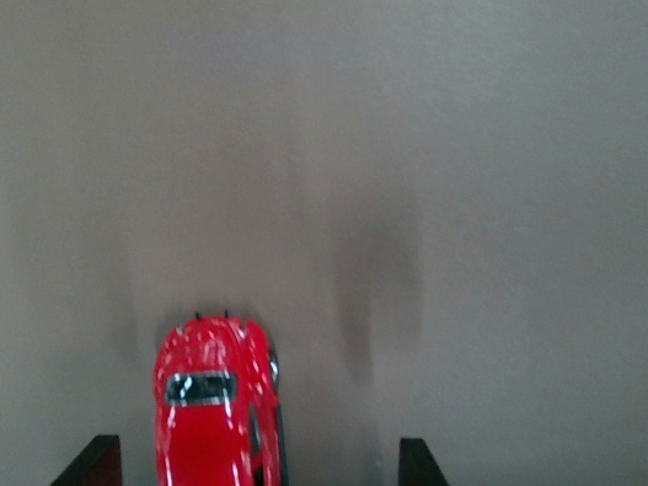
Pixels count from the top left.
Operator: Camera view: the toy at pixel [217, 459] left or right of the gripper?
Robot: Left.
